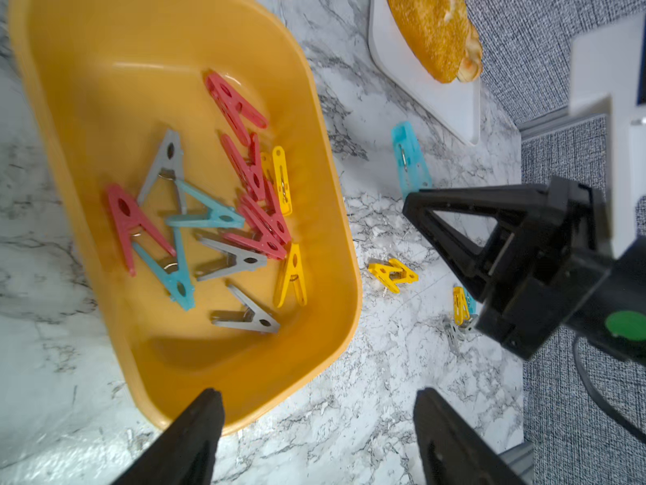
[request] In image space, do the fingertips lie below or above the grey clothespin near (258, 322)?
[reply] Below.
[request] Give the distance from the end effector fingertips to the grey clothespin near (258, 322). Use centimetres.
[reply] About 13.1 centimeters.
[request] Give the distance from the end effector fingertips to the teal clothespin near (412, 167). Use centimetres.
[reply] About 15.5 centimeters.
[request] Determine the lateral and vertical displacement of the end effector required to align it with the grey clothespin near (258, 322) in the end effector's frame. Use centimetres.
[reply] Left 4.3 centimeters, down 6.2 centimeters.
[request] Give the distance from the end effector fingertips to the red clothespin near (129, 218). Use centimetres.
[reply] About 15.4 centimeters.
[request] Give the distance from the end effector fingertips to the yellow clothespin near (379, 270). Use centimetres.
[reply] About 23.4 centimeters.
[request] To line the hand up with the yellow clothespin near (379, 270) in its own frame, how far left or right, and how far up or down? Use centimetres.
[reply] Right 7.9 centimeters, down 7.7 centimeters.
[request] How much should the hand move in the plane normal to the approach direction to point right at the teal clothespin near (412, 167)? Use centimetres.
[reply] Right 7.0 centimeters, up 4.9 centimeters.
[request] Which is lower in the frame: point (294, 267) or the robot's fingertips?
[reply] The robot's fingertips.
